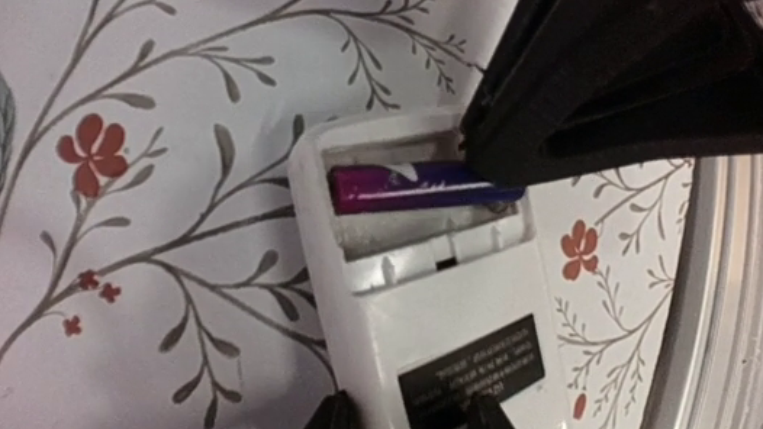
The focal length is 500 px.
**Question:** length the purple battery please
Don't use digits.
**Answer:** three centimetres

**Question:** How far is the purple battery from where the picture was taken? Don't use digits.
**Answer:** ten centimetres

